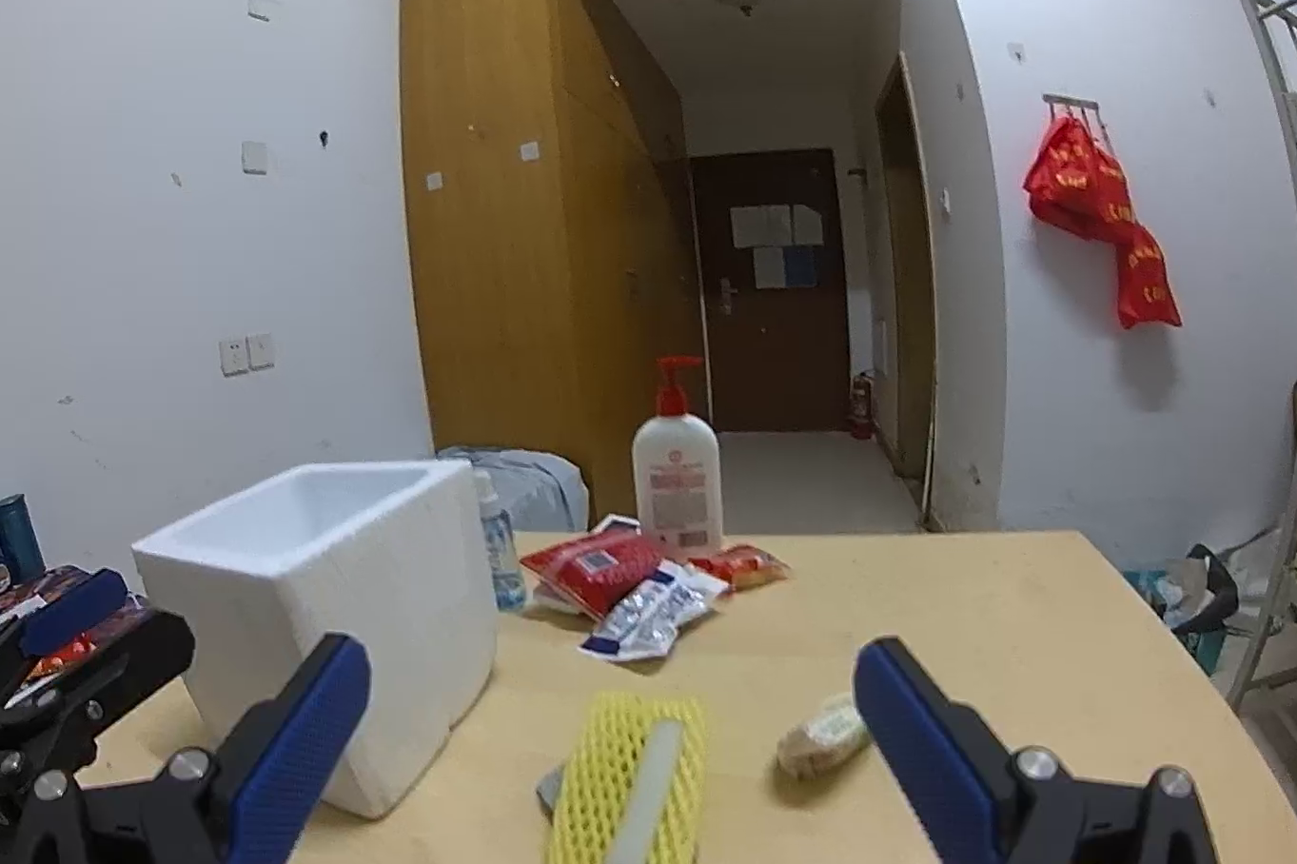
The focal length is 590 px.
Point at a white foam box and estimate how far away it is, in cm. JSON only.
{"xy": [368, 552], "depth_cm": 28.0}
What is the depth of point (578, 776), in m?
0.264
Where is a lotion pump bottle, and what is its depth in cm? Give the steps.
Location: (675, 453)
Edges: (632, 461), (718, 454)
Size in pixels = sqrt((718 - 632)^2 + (461 - 454)^2) = 86 px
Actual size: about 8.1 cm
Depth = focal length * actual size / size in pixels = 590 * 8.1 / 86 = 55.6 cm
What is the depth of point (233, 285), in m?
1.170
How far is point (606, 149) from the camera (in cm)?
205.4
